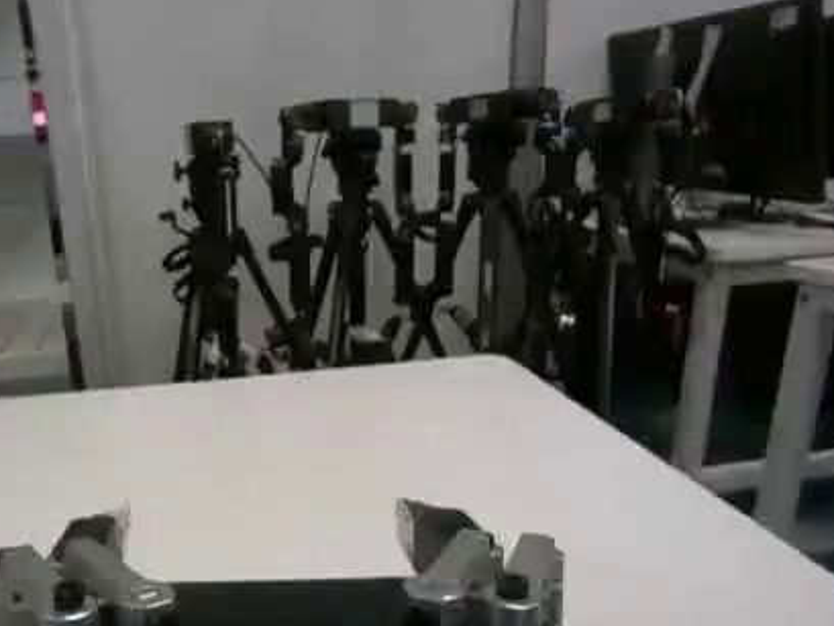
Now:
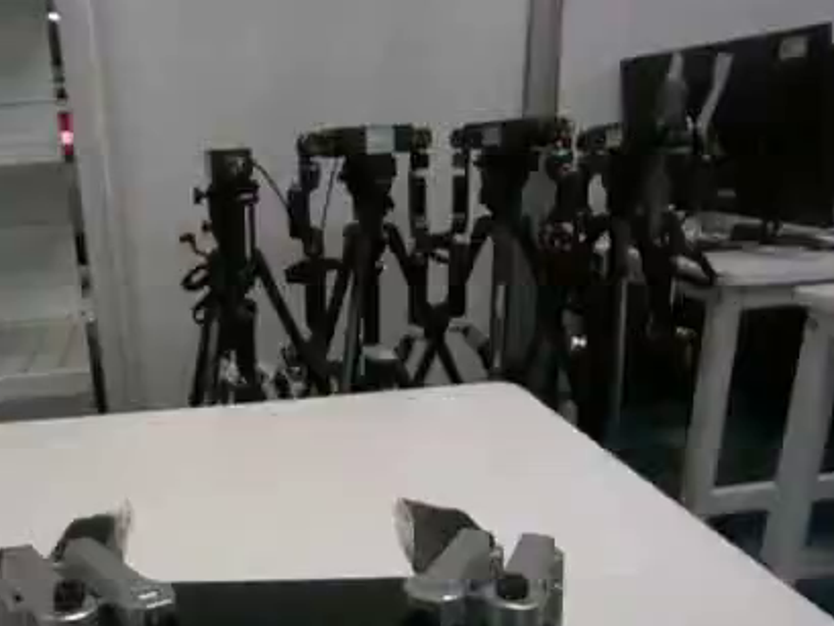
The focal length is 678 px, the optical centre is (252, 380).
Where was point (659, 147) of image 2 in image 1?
[649, 121]
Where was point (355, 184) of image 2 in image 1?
[340, 160]
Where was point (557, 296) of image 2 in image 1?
[545, 275]
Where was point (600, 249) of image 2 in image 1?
[589, 226]
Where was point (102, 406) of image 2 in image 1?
[80, 386]
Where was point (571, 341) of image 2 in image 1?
[560, 319]
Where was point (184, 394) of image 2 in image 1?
[165, 376]
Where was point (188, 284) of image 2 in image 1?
[169, 264]
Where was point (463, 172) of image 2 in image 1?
[450, 148]
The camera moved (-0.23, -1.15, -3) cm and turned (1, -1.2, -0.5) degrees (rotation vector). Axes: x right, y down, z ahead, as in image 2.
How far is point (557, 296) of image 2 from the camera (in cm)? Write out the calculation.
In image 1: (545, 275)
Lens distortion: small
Without the rotation = (545, 275) rotated by (-1, 1.2, 0.5) degrees = (562, 289)
Shift in y = 289 - 296 = -7 px, too small to triangulate
Depth by eye ≈ 128.6 cm
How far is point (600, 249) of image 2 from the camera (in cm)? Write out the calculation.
In image 1: (589, 226)
Lens distortion: small
Without the rotation = (589, 226) rotated by (-1, 1.2, 0.5) degrees = (607, 240)
Shift in y = 240 - 249 = -9 px, too small to triangulate
Depth by eye ≈ 134.8 cm
